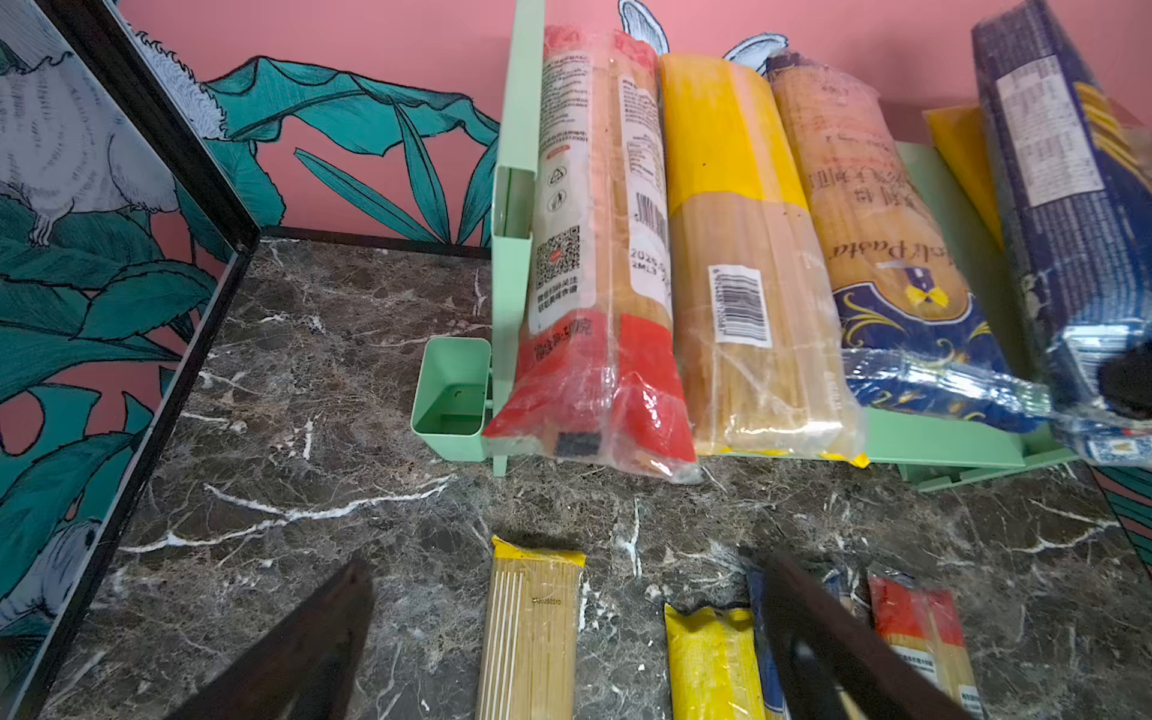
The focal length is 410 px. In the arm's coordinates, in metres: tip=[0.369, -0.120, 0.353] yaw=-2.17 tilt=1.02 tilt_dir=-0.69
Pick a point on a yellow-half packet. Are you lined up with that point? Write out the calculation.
Yellow-half packet: pixel (534, 593)
Going straight down, the gripper lands at: (509, 604)
Error right in the image ≈ 0.022 m
Error up in the image ≈ 0.008 m
Image right, in the arm's axes = (cos(yaw), sin(yaw)) = (cos(-2.17), sin(-2.17)) = (-0.564, -0.826)
Image up, in the arm's axes = (-sin(yaw), cos(yaw)) = (0.826, -0.564)
Move = error right × image right + error up × image up = 0.022 × (-0.564, -0.826) + 0.008 × (0.826, -0.564) = (-0.006, -0.023) m
Goal = tip + move = (0.369, -0.120) + (-0.006, -0.023) = (0.363, -0.143) m
Distance to move = √((-0.006)² + (-0.023)²) = 0.024 m
Lined up (within 0.02 m)? 0.024 ≥ 0.02, so no
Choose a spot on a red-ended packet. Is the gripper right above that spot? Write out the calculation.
Red-ended packet: pixel (594, 406)
Going straight down, the gripper lands at: (509, 604)
Error right in the image ≈ 0.016 m
Error up in the image ≈ 0.053 m
Image right, in the arm's axes = (cos(yaw), sin(yaw)) = (cos(-2.17), sin(-2.17)) = (-0.564, -0.826)
Image up, in the arm's axes = (-sin(yaw), cos(yaw)) = (0.826, -0.564)
Move = error right × image right + error up × image up = 0.016 × (-0.564, -0.826) + 0.053 × (0.826, -0.564) = (0.035, -0.043) m
Goal = tip + move = (0.369, -0.120) + (0.035, -0.043) = (0.404, -0.163) m
Distance to move = √(0.035² + (-0.043)²) = 0.055 m
Lined up (within 0.02 m)? 0.055 ≥ 0.02, so no
